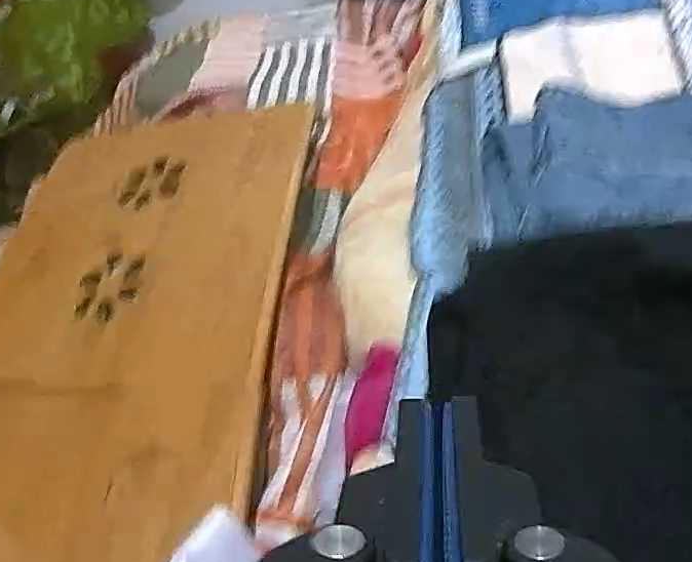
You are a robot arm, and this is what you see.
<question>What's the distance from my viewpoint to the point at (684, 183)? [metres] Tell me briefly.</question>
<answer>That's 0.400 meters.</answer>
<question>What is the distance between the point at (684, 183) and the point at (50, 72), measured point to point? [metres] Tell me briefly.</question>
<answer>1.187 meters or so.</answer>
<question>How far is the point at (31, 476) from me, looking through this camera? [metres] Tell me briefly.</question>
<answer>0.424 meters from the camera.</answer>
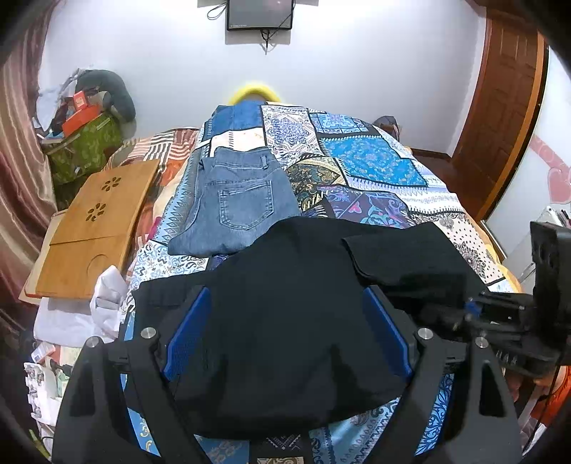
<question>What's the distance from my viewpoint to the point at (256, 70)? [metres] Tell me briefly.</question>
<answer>That's 1.160 meters.</answer>
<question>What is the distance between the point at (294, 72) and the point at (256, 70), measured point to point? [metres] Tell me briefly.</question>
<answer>0.258 meters or so.</answer>
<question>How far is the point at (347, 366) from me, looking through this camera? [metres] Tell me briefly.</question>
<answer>0.153 meters from the camera.</answer>
